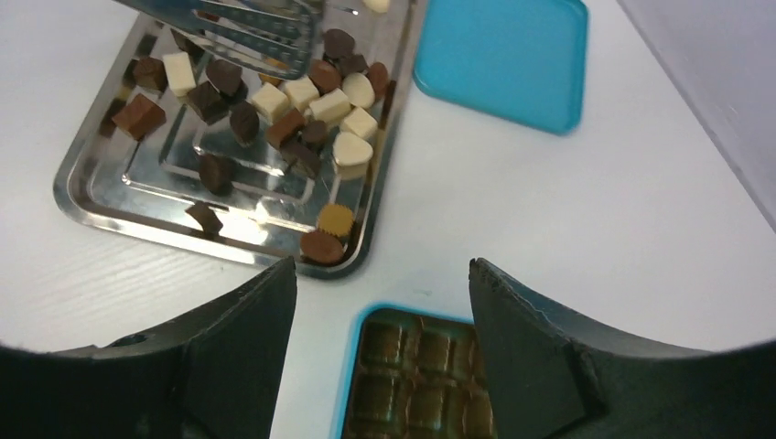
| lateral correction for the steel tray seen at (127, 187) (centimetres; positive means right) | -22 |
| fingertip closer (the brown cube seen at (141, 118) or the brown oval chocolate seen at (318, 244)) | brown oval chocolate |
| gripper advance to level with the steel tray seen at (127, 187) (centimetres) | 15 |
